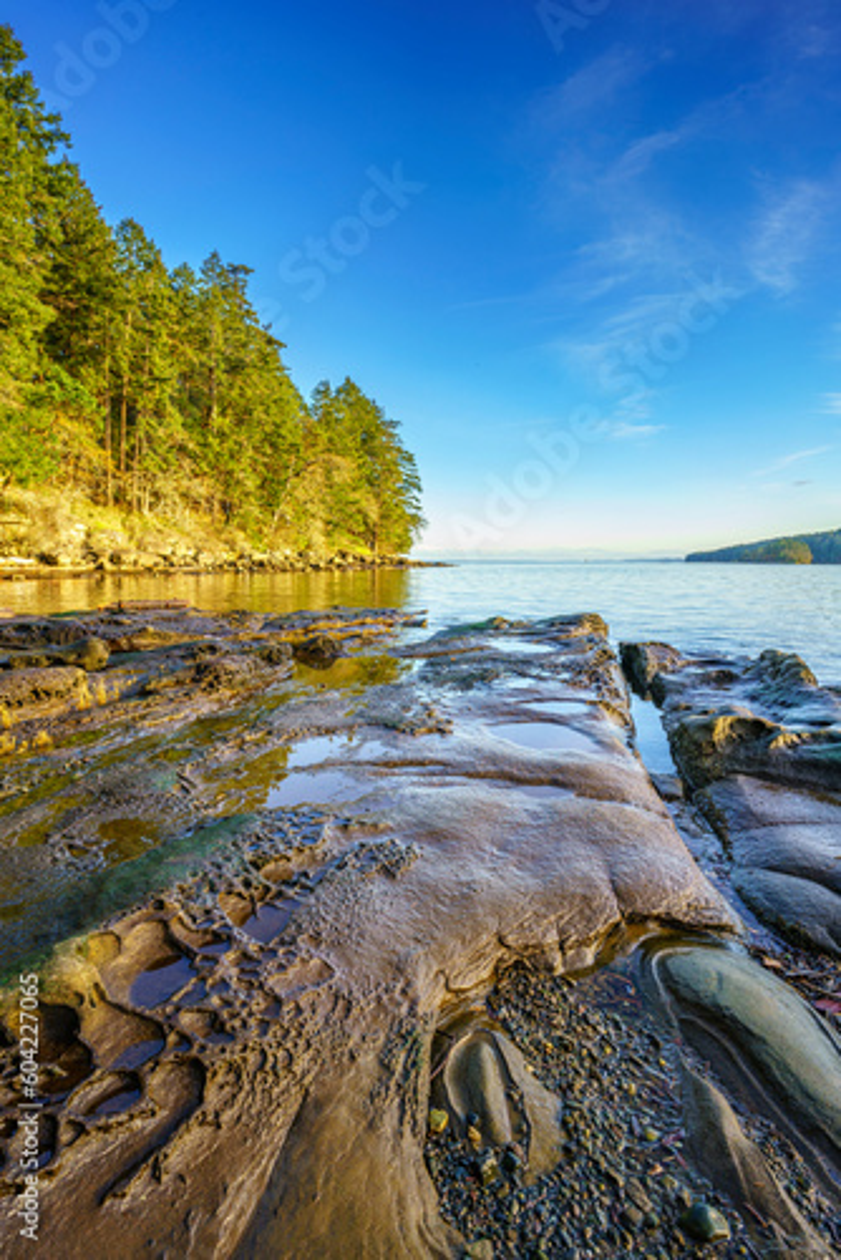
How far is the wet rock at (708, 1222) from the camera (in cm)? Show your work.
Opposite edges: (680, 1223), (728, 1223)
Actual size ~ 12.7 cm
Size in pixels = 728 - 680 = 48 px
Focal length ~ 500 px
Depth = focal length * actual size / size in pixels = 500 * 12.7 / 48 = 132.3 cm
